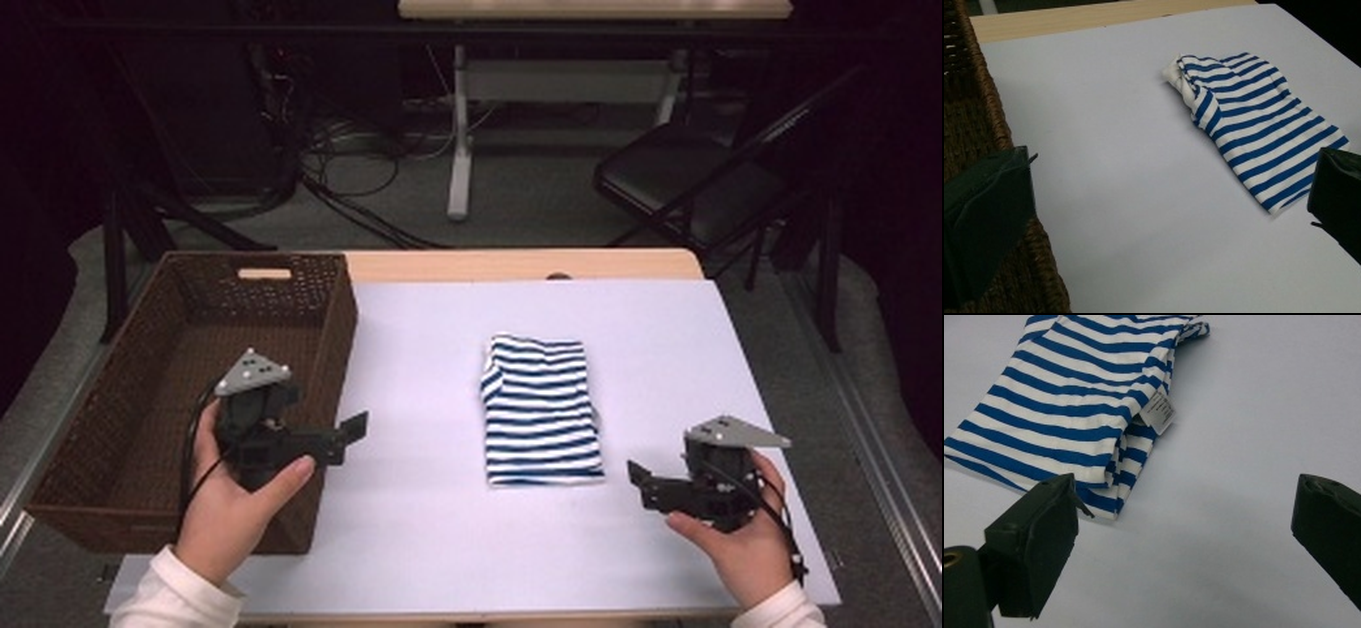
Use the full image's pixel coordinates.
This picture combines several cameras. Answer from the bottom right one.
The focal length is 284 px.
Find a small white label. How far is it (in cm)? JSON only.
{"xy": [1158, 412], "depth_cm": 19.9}
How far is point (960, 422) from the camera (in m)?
0.232
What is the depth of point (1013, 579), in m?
0.065
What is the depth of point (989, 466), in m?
0.193
